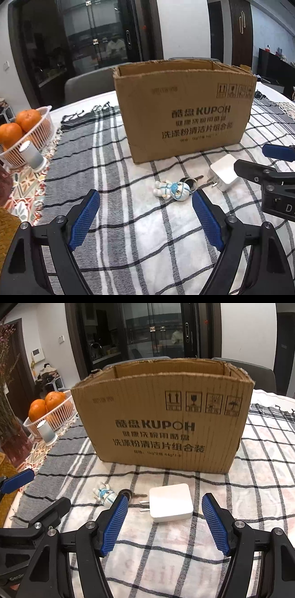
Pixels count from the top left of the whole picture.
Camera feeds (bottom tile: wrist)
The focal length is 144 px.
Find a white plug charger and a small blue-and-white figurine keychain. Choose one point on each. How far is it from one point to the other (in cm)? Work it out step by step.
White plug charger: at (171, 506), depth: about 17.2 cm
Small blue-and-white figurine keychain: at (104, 494), depth: about 18.7 cm
Offset in the image plane: about 9.4 cm
Depth offset = 18.7 - 17.2 = 1.5 cm
Distance = sqrt(offset in the image plane^2 + depth offset^2) = sqrt(9.4^2 + 1.5^2) = 9.5 cm
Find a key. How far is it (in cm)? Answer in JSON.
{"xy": [137, 496], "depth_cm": 21.0}
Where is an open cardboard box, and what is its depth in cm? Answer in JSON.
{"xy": [162, 425], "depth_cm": 17.1}
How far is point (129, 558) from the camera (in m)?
0.148
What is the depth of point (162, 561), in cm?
14.4
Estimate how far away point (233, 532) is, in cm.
7.1
